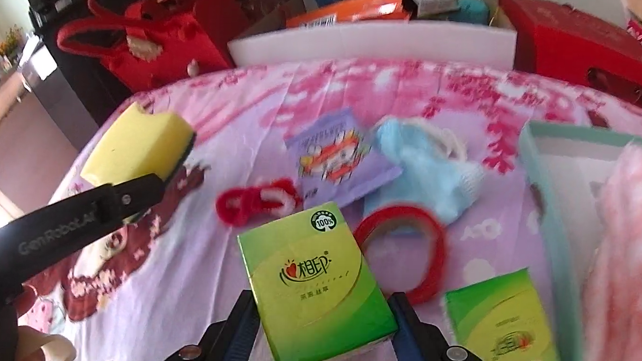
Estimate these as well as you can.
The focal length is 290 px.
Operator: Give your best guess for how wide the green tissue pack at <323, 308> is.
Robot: roughly 4.4 centimeters
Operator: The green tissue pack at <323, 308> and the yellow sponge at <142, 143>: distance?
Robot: roughly 14.8 centimeters
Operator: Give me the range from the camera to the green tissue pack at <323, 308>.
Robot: roughly 10.2 centimeters
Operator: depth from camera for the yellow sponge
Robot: roughly 15.4 centimeters
